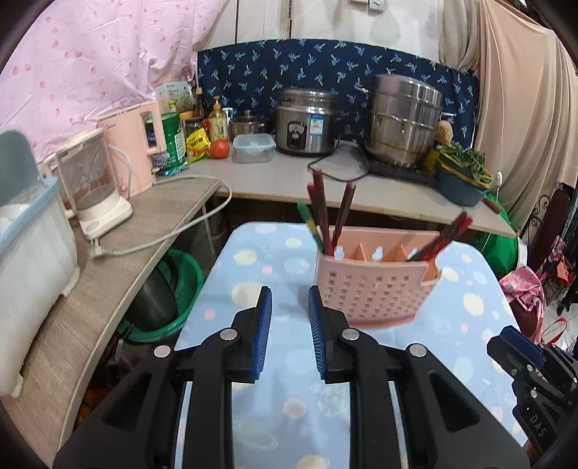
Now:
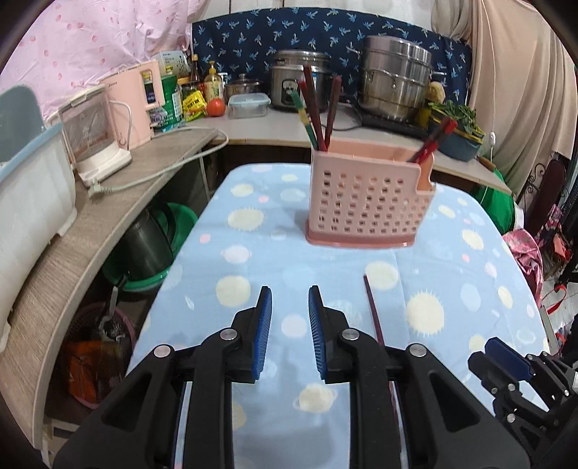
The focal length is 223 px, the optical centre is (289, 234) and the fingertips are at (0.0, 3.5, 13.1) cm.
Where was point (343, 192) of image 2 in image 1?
[347, 289]
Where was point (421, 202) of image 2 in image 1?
[425, 289]
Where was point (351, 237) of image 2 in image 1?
[353, 321]
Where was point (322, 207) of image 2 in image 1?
[325, 299]
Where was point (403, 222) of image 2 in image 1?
[405, 306]
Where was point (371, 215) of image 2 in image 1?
[374, 305]
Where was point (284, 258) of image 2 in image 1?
[287, 341]
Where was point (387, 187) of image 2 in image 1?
[391, 284]
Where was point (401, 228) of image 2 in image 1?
[403, 310]
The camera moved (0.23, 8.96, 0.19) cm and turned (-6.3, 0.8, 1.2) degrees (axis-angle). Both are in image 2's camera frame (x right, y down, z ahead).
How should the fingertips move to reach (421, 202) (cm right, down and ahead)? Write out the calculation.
Match in image 1: (425, 289)
Lens distortion: too large to triangulate
Depth ≈ 27.4 cm
Right of the camera ≈ 18.8 cm
Down from the camera ≈ -4.5 cm
Offset = (right, down, depth) − fingertips = (18.8, -4.5, 27.4) − (0.0, 3.5, 13.1) = (18.8, -8.0, 14.3) cm
Would closing now pinch that exact spot? no
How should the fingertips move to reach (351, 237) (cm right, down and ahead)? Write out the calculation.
Match in image 1: (353, 321)
Lens distortion: too large to triangulate
Depth ≈ 32.1 cm
Right of the camera ≈ 9.2 cm
Down from the camera ≈ 0.6 cm
Offset = (right, down, depth) − fingertips = (9.2, 0.6, 32.1) − (0.0, 3.5, 13.1) = (9.2, -2.9, 19.0) cm
Would closing now pinch that exact spot? no
